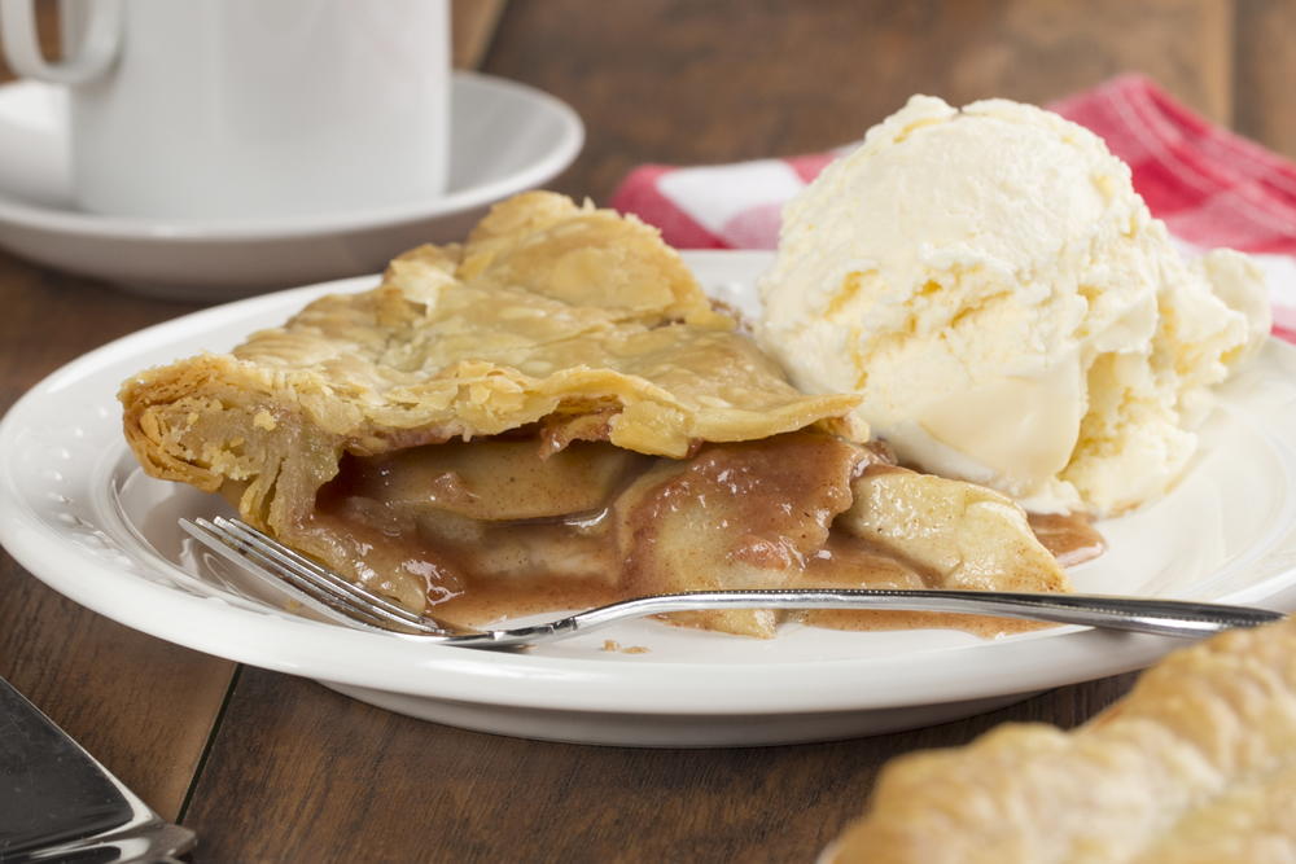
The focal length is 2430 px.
The camera sees the silver fork at a depth of 33.5 cm.
The scoop of vanilla ice cream lies at roughly 39.2 cm from the camera.
The distance from the camera to the slice of apple pie is 37.2 cm.
The distance from the camera to the spot at <1047, 302> is 39.2 cm.
The actual distance between the scoop of vanilla ice cream located at <1007, 306> and the silver fork located at <694, 601> is close to 8.9 cm.
The distance separating the golden top crust located at <478, 358> and the slice of apple pie located at <555, 439> is roughly 2.8 cm.
The camera is separated from the fork tines by 35.7 cm.
